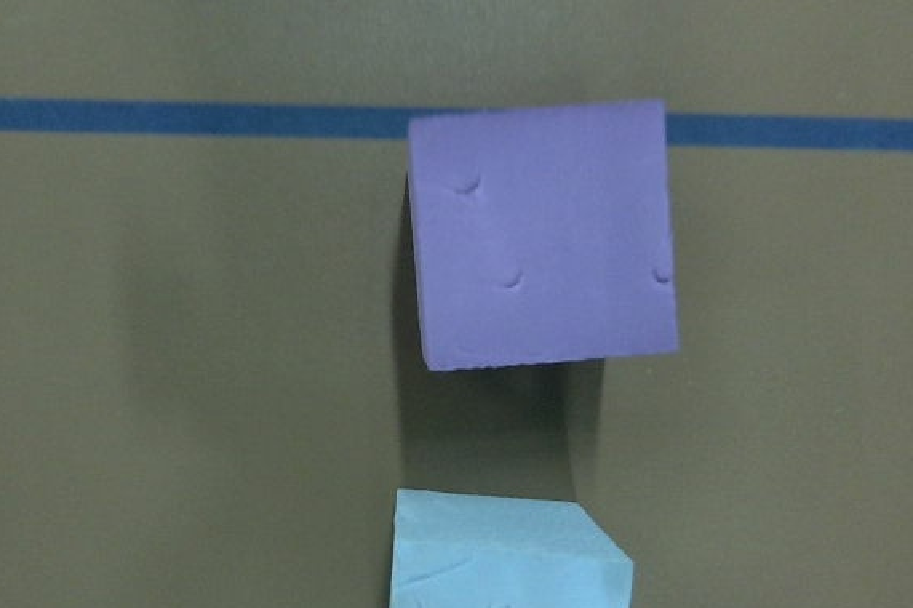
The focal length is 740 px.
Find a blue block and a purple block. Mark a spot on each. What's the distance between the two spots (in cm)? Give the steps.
Blue block: at (509, 586), depth ≈ 21.0 cm
Purple block: at (541, 224), depth ≈ 20.5 cm
Gap across the image ≈ 10.2 cm
Depth gap = 21.0 - 20.5 = 0.5 cm
Distance = √(gap across the image² + depth gap²) = √(10.2² + 0.5²) = 10.2 cm
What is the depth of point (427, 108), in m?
0.26
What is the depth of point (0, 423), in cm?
25.3
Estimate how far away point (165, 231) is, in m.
0.26
